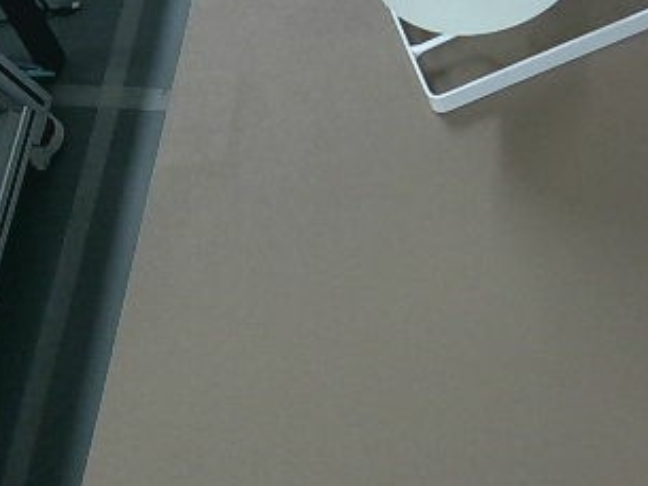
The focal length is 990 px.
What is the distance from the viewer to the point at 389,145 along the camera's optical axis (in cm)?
40.8

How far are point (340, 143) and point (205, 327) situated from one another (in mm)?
95

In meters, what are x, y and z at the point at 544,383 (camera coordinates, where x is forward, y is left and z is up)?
(0.366, -0.081, -0.051)

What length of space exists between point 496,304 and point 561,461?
6.2cm

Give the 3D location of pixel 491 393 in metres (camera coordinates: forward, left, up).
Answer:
(0.370, -0.062, -0.056)

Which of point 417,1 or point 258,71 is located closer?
point 417,1

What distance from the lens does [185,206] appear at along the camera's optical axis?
422 millimetres

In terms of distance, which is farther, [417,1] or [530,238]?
[530,238]

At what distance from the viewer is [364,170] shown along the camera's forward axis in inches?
16.05

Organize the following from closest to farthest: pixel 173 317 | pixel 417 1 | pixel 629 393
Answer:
pixel 417 1 → pixel 629 393 → pixel 173 317

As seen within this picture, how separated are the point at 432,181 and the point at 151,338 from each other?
13.1 centimetres

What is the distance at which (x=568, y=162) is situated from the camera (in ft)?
1.274

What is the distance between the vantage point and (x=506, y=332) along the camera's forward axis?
0.375 m

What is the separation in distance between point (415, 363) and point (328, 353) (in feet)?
0.113

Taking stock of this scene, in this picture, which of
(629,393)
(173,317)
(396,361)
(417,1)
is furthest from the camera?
(173,317)

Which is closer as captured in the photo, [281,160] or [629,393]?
[629,393]

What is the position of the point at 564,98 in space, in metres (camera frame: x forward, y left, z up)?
(0.396, -0.097, 0.058)

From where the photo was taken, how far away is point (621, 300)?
36.8 cm

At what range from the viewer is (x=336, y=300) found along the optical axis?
0.394m

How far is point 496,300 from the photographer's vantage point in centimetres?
37.9

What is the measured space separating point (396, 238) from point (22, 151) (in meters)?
1.060

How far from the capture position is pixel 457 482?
14.31 inches

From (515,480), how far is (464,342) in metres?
0.053
